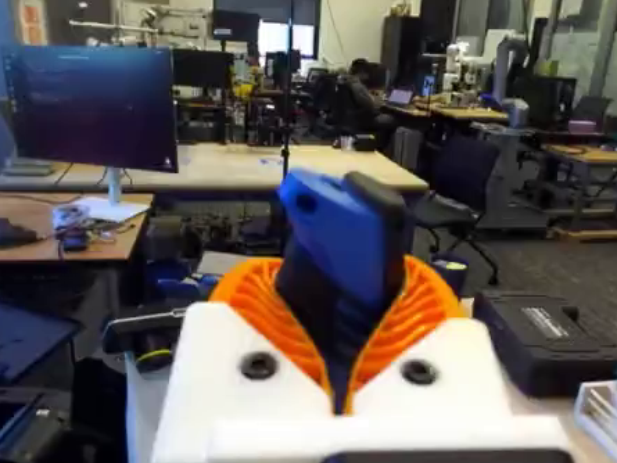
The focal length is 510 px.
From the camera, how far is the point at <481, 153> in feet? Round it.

I'd estimate 9 feet.

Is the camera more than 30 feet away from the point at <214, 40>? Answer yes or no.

no

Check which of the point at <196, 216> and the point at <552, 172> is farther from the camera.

The point at <552, 172> is deeper.

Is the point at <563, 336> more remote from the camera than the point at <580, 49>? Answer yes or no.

no

